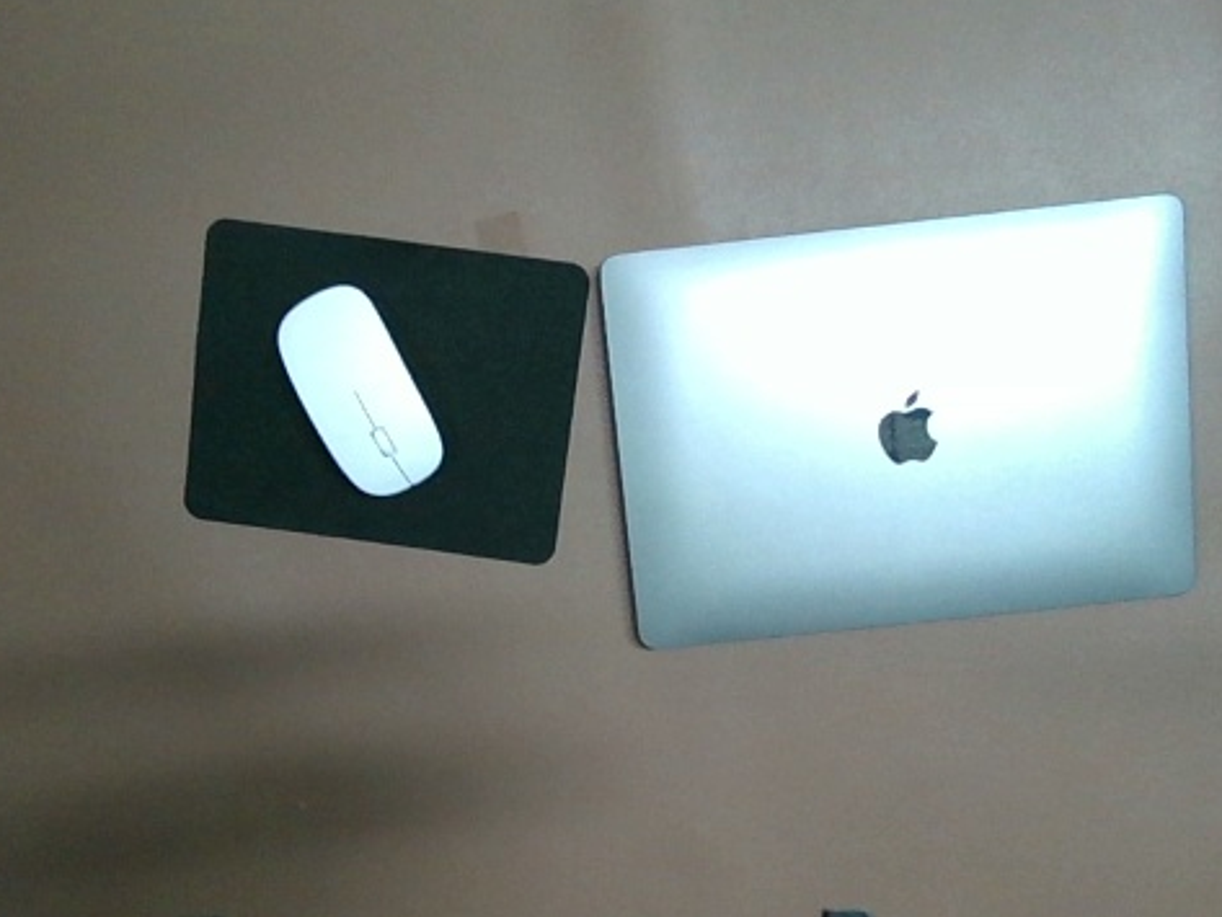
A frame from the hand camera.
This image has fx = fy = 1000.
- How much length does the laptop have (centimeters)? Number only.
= 30.4
